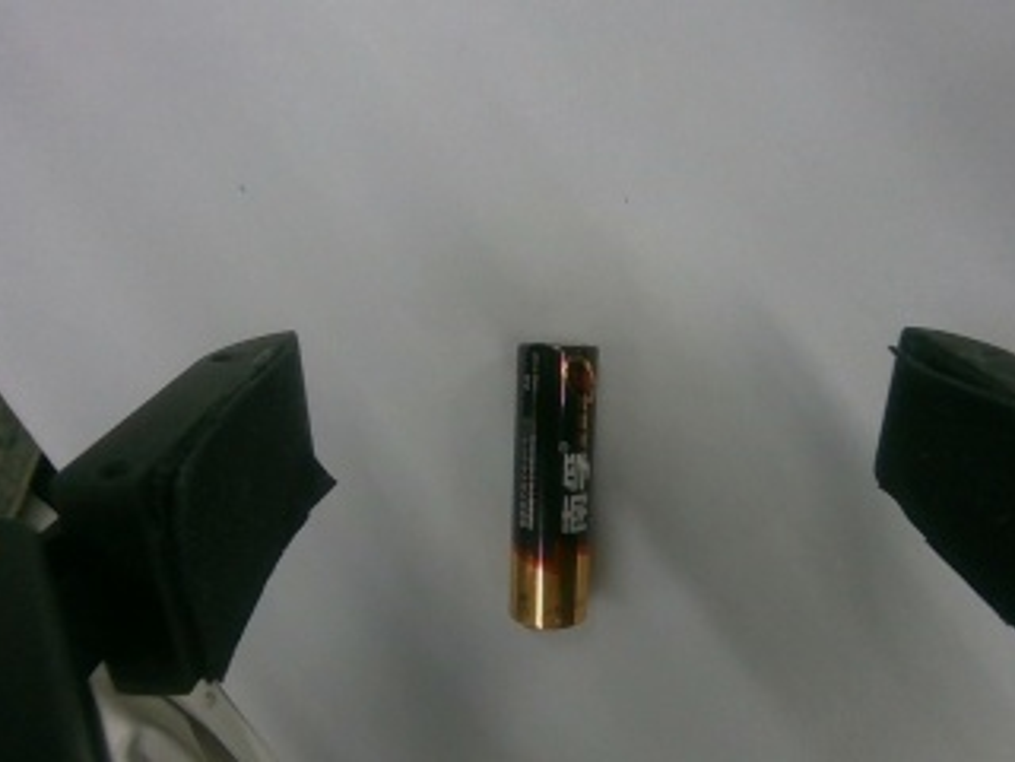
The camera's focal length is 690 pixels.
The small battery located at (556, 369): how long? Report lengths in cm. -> 4.8 cm.
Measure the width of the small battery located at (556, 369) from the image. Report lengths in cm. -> 1.3 cm.
